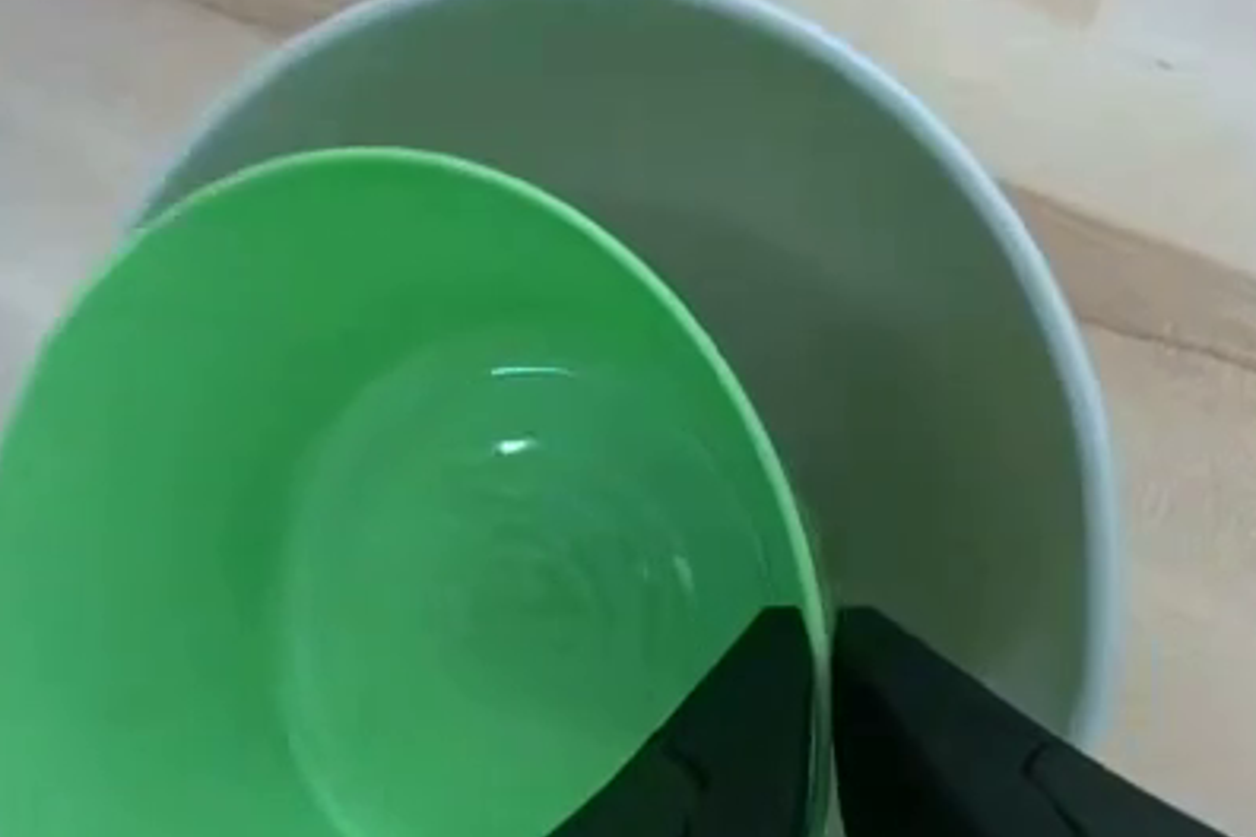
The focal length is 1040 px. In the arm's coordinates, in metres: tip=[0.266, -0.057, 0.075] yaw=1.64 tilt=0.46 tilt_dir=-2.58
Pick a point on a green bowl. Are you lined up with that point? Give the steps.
Green bowl: pixel (388, 524)
Where the gripper would land: (903, 609)
Offset right in the picture ≈ -0.065 m
Offset up in the picture ≈ 0.016 m
Picture right, in the arm's axes = (cos(yaw), sin(yaw)) = (cos(1.64), sin(1.64)) = (-0.069, 0.998)
Picture up, in the arm's axes = (-sin(yaw), cos(yaw)) = (-0.998, -0.069)
Move = offset right * picture right + offset up * picture up = -0.065 * (-0.069, 0.998) + 0.016 * (-0.998, -0.069) = (-0.011, -0.066) m
Goal = tip + move = (0.266, -0.057) + (-0.011, -0.066) = (0.255, -0.123) m
Distance to move = sqrt((-0.011)^2 + (-0.066)^2) = 0.067 m
Lined up (within 0.02 m)? 0.067 >= 0.02, so no
